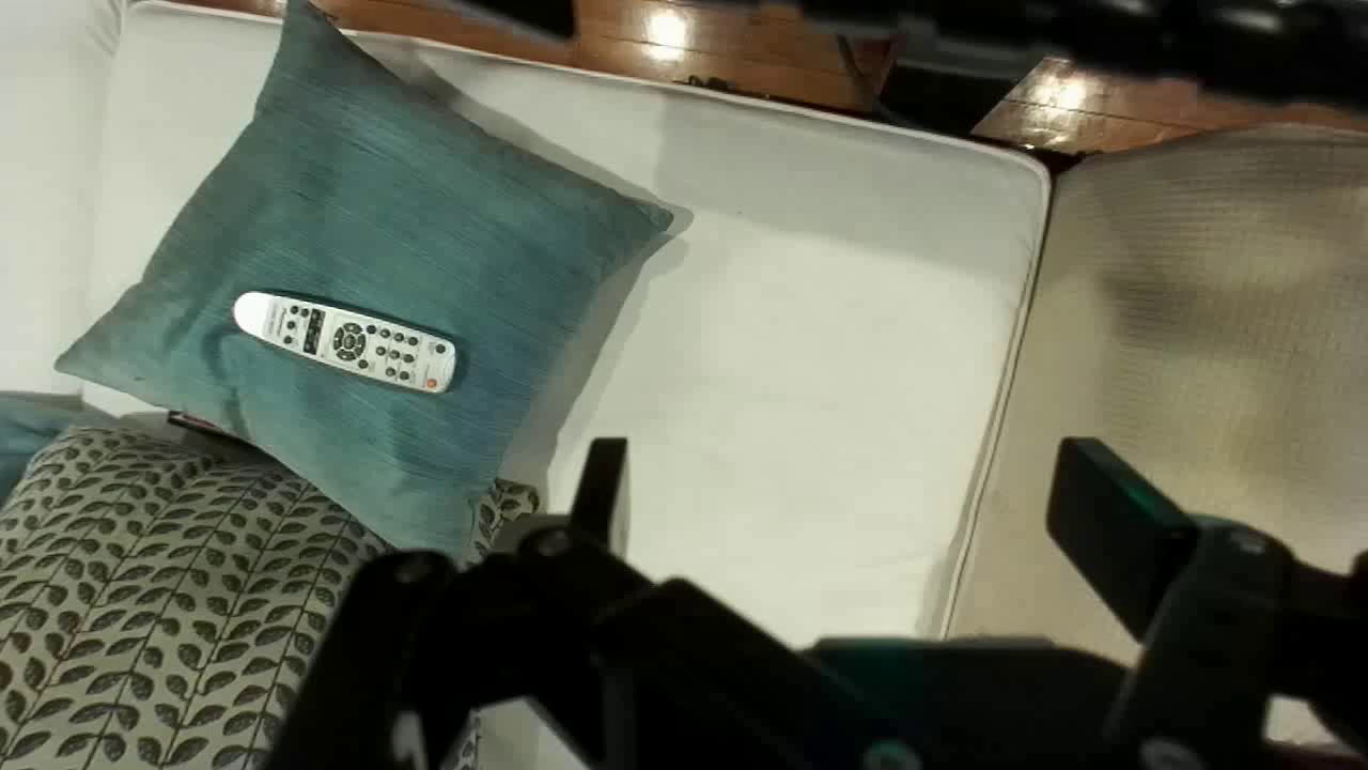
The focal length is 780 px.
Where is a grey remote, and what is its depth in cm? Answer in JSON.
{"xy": [348, 343], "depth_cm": 60.0}
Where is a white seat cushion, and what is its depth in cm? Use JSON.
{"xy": [812, 354], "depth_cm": 71.6}
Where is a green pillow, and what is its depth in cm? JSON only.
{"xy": [429, 203], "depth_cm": 61.6}
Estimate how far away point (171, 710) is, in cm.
45.7
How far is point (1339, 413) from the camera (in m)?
0.418
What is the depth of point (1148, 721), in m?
0.073
